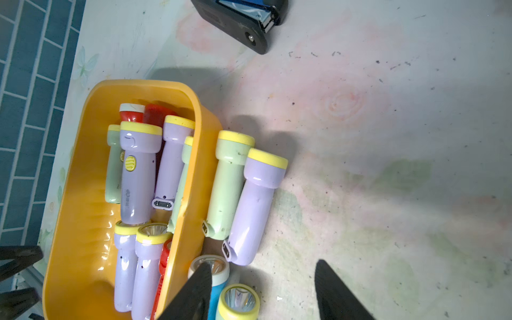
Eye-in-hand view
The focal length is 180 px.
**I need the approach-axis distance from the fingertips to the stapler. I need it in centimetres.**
The stapler: 20.8 centimeters.

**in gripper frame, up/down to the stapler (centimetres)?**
About 13.9 centimeters up.

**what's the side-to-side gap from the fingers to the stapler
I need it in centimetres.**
From here, 1.7 centimeters to the left.

